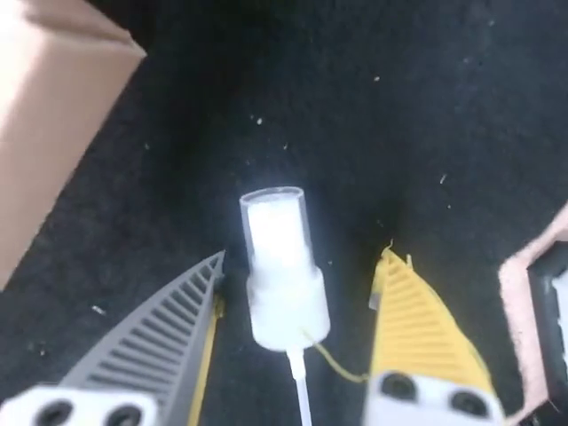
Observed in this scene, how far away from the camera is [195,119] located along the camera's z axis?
12.4cm

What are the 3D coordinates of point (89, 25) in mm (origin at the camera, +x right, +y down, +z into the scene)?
(-41, -40, 90)

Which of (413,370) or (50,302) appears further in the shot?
(50,302)

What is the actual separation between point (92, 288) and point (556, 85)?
163mm

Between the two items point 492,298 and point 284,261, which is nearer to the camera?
point 284,261

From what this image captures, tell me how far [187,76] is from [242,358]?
9.9 cm

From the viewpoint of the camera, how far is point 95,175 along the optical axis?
0.422ft

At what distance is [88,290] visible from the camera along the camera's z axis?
0.139 metres

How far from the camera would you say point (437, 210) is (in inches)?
5.22

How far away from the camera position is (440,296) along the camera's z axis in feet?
0.465

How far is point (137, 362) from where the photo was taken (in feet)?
0.282

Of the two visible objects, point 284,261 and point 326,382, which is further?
point 326,382

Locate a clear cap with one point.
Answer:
[282,276]

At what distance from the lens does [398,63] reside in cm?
12.1

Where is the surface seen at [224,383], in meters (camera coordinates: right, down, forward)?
(-0.018, 0.066, 0.150)

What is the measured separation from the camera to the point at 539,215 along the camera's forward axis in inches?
5.26

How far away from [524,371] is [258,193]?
0.393ft
